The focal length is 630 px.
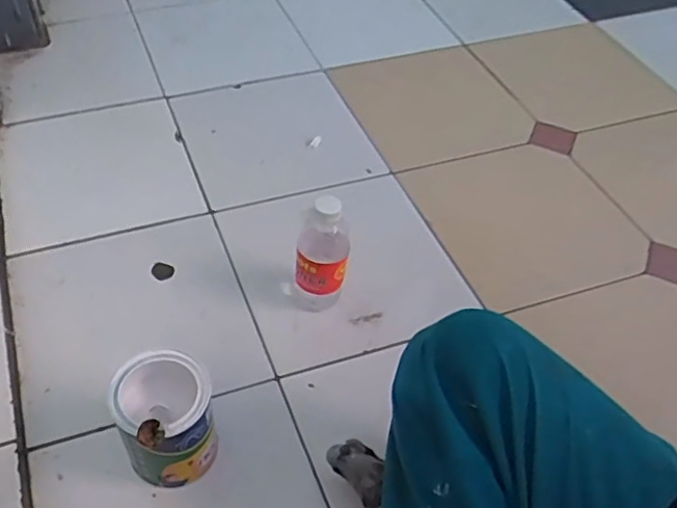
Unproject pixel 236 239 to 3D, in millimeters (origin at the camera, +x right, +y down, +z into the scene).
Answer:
(-151, -21, 915)

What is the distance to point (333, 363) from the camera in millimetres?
791

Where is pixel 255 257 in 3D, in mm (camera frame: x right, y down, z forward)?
(-120, 5, 903)

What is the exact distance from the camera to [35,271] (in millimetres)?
840

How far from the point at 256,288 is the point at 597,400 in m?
0.456

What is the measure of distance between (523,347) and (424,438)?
114 mm

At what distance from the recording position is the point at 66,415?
2.305 feet

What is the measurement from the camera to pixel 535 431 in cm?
51.0

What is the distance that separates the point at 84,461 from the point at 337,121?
68.8 centimetres

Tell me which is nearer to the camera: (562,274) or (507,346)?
(507,346)

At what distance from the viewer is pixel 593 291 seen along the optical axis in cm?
93.3

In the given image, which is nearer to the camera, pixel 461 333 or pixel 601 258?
pixel 461 333

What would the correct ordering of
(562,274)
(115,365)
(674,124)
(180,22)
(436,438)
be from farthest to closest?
(180,22) → (674,124) → (562,274) → (115,365) → (436,438)

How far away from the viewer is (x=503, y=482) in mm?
493

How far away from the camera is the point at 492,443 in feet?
1.662

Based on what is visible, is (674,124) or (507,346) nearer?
(507,346)

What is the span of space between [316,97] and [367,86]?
10.45 inches

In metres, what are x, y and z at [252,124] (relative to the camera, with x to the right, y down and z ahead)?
(-0.146, -0.217, 1.066)

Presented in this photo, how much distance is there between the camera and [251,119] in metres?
1.077

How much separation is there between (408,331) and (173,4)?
37.47 inches

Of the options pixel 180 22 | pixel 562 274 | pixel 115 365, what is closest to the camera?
pixel 115 365

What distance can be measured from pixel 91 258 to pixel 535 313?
0.625 meters

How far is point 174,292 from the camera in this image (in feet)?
2.747
